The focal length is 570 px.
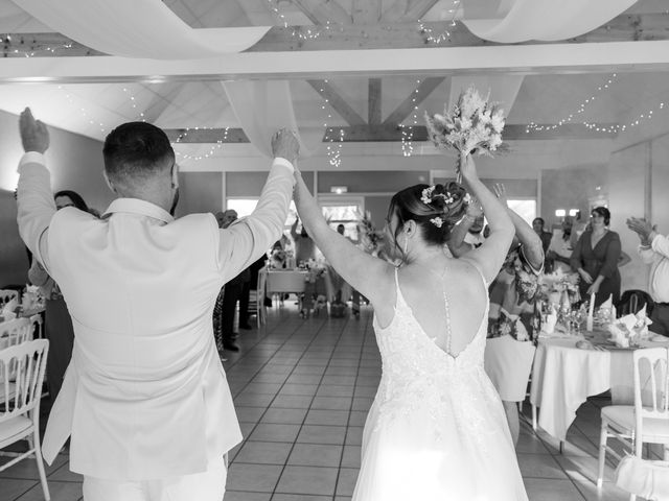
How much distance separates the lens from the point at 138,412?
4.12 feet

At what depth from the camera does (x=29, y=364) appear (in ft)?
9.32

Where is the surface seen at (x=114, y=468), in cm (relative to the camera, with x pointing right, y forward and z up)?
(-49, 126, -48)

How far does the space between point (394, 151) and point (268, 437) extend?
872 centimetres

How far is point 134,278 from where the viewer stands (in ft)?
3.92

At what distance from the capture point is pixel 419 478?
1660 millimetres

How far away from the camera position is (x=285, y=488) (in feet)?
9.95

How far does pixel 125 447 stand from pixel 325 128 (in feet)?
25.6

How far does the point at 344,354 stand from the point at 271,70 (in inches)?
126

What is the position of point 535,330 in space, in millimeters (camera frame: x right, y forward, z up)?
(1222, 3453, -485)

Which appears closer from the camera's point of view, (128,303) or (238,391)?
(128,303)

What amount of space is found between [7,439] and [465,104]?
2.61 meters

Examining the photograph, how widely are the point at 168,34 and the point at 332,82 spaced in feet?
9.56

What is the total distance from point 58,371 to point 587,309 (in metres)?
4.12

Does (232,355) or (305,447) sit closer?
(305,447)

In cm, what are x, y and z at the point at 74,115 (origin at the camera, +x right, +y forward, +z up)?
(-337, 739, 176)

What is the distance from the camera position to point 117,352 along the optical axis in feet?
4.07

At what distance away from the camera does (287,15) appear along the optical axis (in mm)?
5168

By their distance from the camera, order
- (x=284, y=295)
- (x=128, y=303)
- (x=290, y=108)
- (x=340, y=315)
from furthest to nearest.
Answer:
(x=284, y=295), (x=340, y=315), (x=290, y=108), (x=128, y=303)

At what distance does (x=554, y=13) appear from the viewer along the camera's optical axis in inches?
139

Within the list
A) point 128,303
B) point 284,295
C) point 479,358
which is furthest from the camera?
point 284,295

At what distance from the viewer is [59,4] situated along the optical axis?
3.07 m

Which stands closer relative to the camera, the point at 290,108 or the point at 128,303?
the point at 128,303
